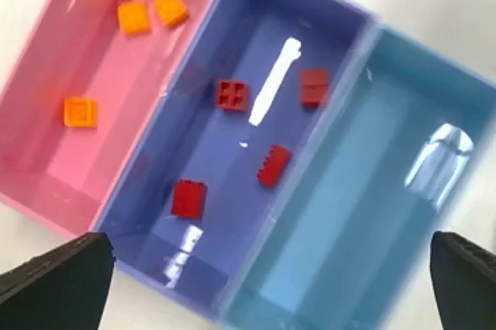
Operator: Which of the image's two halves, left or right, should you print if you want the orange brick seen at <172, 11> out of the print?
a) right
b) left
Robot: a)
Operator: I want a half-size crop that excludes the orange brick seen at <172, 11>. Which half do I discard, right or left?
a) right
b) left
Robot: b)
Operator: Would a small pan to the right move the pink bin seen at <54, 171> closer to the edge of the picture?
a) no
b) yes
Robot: b)
